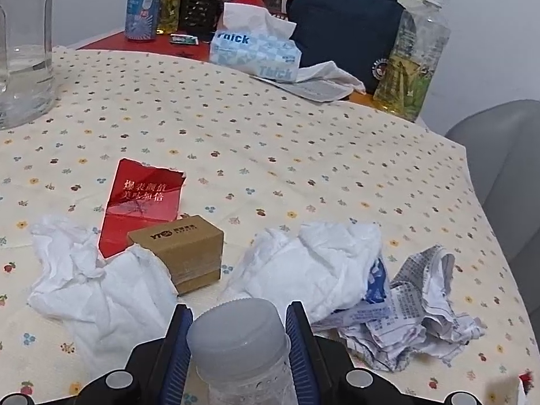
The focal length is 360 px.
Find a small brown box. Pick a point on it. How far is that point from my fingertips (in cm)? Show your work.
Where the fingertips would meet: pixel (235, 316), depth ≈ 13.1 cm
Small brown box: pixel (190, 243), depth ≈ 17.9 cm
Forward = object depth - fingertip depth = 17.9 - 13.1 = 4.8 cm
Right of the fingertips ≈ -2.3 cm
Down from the fingertips ≈ -2.5 cm
Total distance = √(forward² + right² + down²) = √(4.8² + (-2.3)² + (-2.5)²) = 5.9 cm
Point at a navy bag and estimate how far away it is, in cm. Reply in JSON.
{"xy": [344, 25], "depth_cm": 53.4}
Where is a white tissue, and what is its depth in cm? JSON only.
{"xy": [116, 303], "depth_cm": 15.2}
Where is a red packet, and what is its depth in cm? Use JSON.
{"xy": [145, 195], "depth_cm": 22.4}
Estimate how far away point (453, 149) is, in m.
0.475
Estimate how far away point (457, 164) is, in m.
0.455
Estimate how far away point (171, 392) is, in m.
0.079
